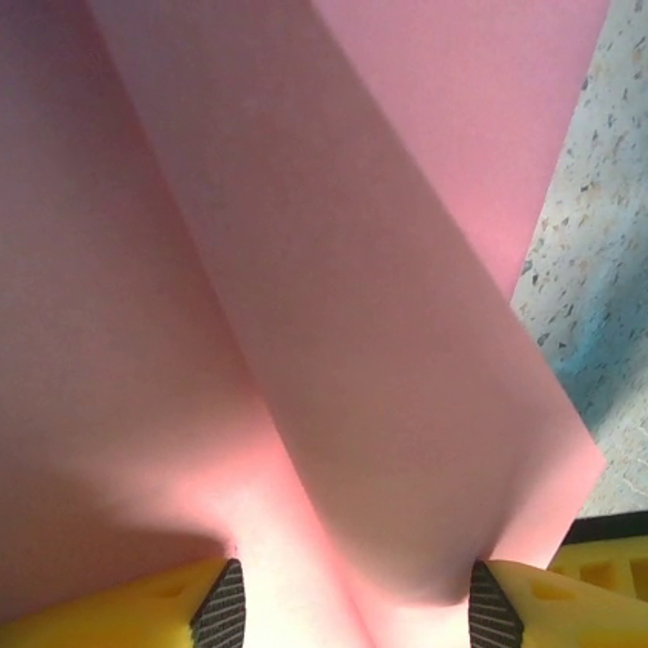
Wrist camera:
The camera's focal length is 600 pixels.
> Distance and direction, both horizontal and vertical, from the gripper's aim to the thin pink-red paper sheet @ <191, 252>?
left by 1.7 cm, up by 5.5 cm
